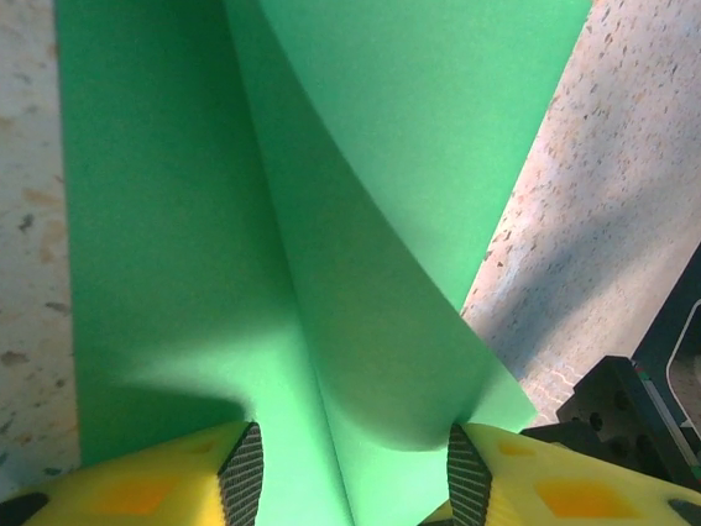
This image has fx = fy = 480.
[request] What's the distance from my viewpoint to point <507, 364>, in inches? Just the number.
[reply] 8.0
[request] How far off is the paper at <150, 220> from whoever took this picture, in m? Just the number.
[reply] 0.060
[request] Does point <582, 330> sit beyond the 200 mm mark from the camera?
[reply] Yes.
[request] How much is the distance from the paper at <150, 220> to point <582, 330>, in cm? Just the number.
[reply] 27.6
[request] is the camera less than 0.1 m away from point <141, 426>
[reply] Yes.
